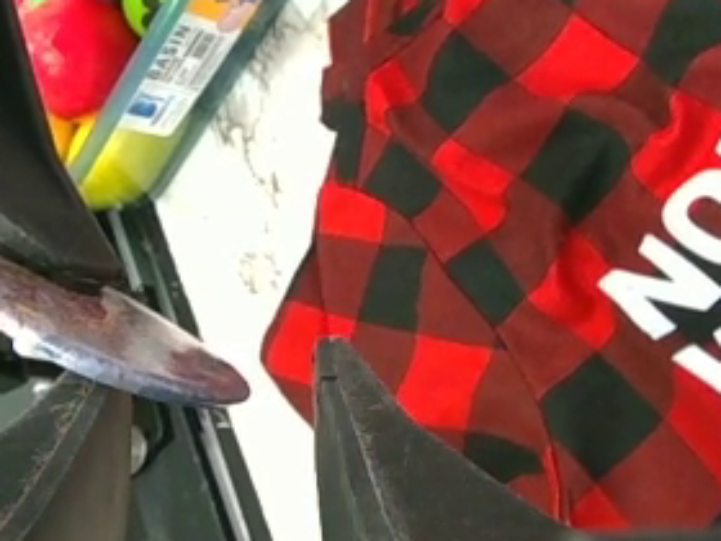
What distance separates the surface at column 485, row 150 from the camera? Answer in cm. Round it. Format: JSON
Answer: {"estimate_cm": 43}
farther from camera: the surface at column 436, row 511 or the surface at column 675, row 282? Format: JSON
Answer: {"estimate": "surface at column 675, row 282"}
Relative to the camera, is the surface at column 598, row 86 nearer than the surface at column 215, row 294? Format: JSON
Answer: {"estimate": true}
What is the depth value of the surface at column 217, row 122? Answer in cm. Round it. Format: JSON
Answer: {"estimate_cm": 63}
How far does the camera sit from the surface at column 57, row 39? Answer in cm. Round it. Format: JSON
Answer: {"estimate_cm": 60}
Distance, the surface at column 215, row 294 to the surface at column 598, row 86? Answer in cm. Round it. Format: JSON
Answer: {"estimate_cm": 28}
